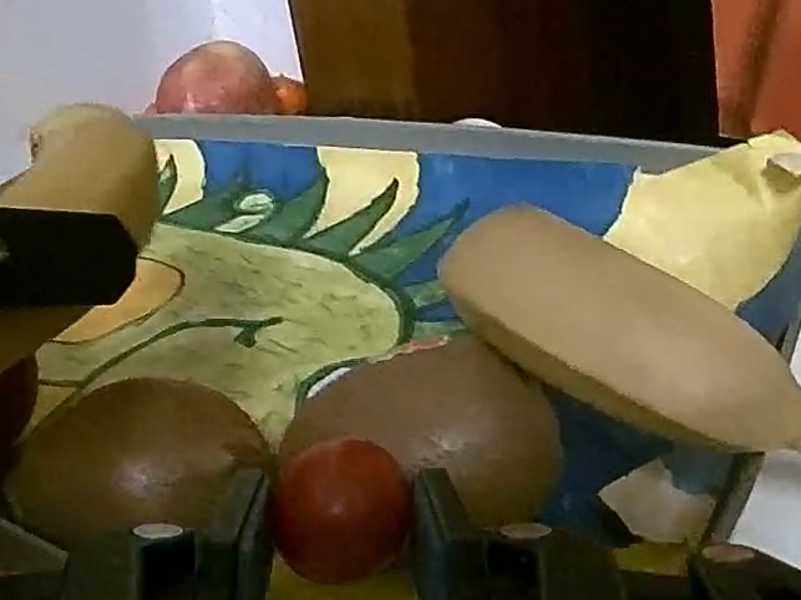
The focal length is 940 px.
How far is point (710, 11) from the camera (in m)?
0.596
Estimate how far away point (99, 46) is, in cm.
51.8
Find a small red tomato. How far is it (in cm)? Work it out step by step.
Pixel: (341, 508)
Edge pixels: (329, 443), (354, 581)
Size in pixels = √((354 - 329)² + (581 - 443)²) = 140 px
Actual size ≈ 2.1 cm
Distance = focal length × actual size / size in pixels = 940 × 2.1 / 140 = 14.1 cm
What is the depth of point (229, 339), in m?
0.331
